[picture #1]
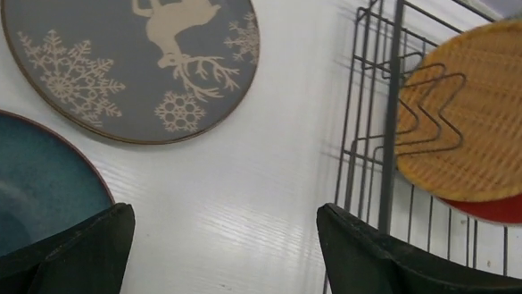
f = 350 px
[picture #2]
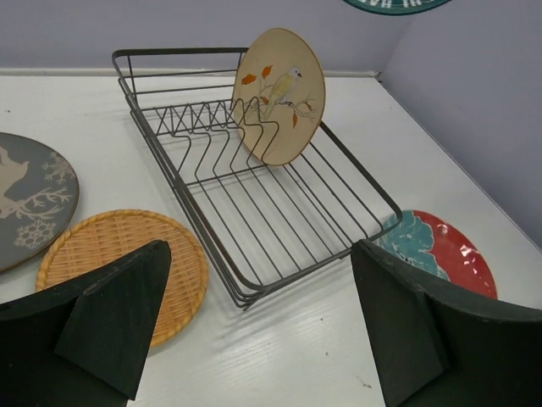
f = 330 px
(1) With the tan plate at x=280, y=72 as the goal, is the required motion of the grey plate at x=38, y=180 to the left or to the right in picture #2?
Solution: right
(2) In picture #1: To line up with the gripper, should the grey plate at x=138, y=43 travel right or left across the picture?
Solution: right
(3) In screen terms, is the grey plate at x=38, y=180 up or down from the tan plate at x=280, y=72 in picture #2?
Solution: down
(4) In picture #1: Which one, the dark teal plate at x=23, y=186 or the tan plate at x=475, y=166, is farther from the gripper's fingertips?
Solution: tan plate
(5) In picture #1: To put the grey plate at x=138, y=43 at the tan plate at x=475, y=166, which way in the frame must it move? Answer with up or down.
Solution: down
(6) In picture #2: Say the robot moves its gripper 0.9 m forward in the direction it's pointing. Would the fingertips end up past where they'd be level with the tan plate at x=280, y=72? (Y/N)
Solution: Y
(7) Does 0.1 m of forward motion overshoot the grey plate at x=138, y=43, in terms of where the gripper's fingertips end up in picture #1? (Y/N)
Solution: N
